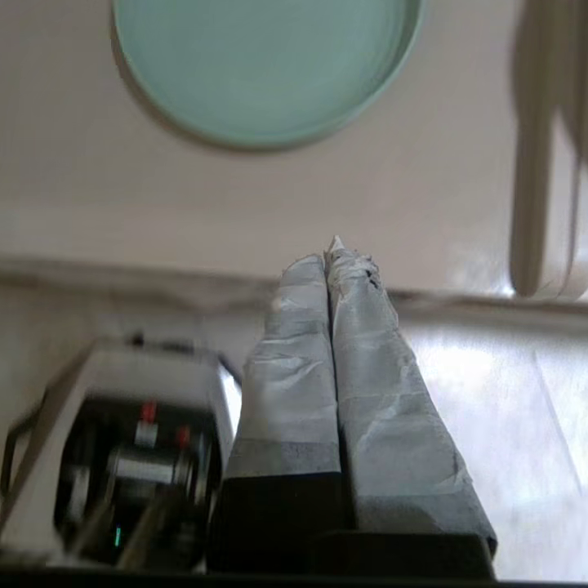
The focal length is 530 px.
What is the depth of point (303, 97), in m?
0.350
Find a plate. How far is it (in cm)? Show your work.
Position in the image: (265, 65)
Endpoints: (122, 75), (395, 75)
Apparent size = 395 - 122 = 273 px
Physical size ~ 18.5 cm
Distance = focal length * physical size / apparent size = 530 * 18.5 / 273 = 35.9 cm
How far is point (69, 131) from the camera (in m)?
0.362
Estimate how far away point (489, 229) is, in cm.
34.0
